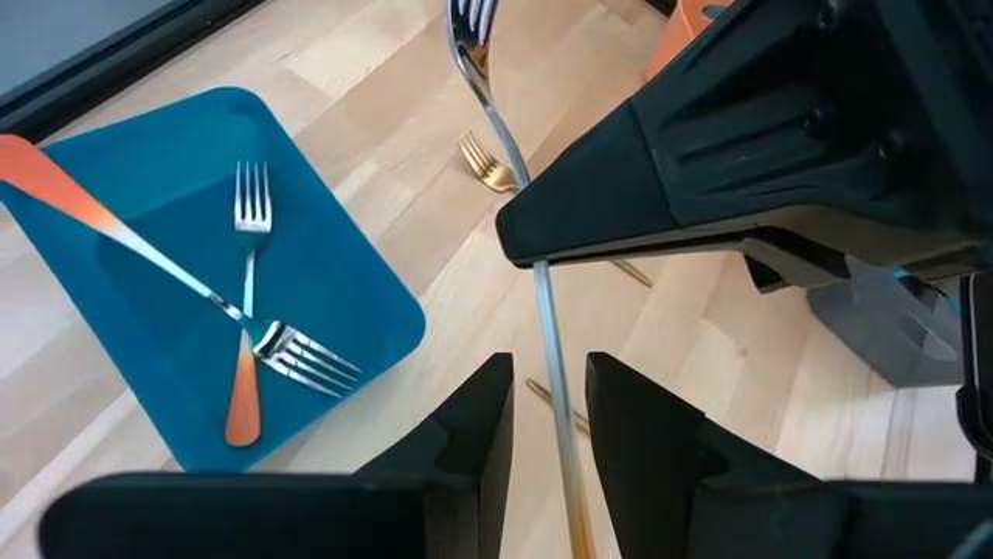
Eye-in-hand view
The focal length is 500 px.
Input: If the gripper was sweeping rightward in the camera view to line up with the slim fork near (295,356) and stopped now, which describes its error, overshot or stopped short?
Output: overshot
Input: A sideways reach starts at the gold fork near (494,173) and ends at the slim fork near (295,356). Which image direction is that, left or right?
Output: left
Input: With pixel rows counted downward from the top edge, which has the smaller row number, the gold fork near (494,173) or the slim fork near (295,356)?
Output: the gold fork
